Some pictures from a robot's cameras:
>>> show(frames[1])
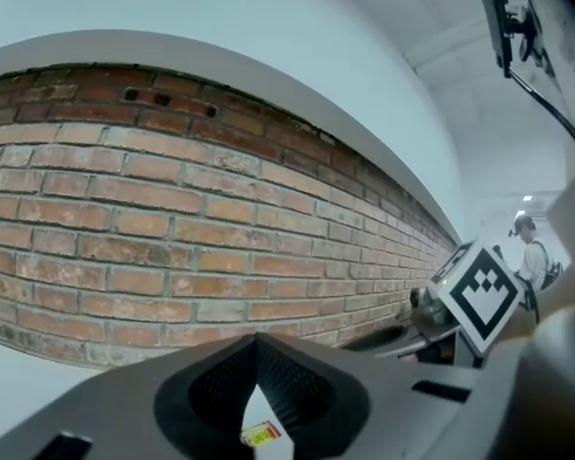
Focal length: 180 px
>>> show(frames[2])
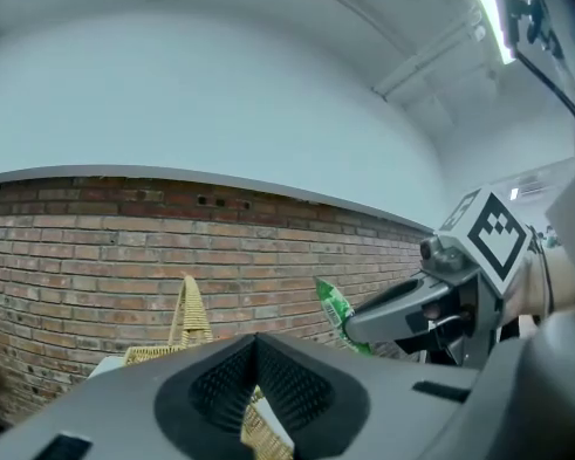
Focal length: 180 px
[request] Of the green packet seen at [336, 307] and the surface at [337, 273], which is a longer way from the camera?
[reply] the surface at [337, 273]
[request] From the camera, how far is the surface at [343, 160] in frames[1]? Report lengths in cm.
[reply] 62.0 centimeters
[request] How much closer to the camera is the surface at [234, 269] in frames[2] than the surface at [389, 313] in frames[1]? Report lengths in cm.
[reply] 12.7 centimeters
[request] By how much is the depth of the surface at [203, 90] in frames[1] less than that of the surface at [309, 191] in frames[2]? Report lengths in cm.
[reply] 43.6 centimeters
